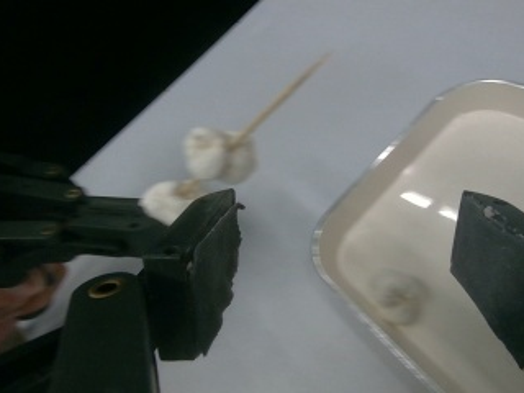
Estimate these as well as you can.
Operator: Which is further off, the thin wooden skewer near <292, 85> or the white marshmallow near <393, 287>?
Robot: The thin wooden skewer.
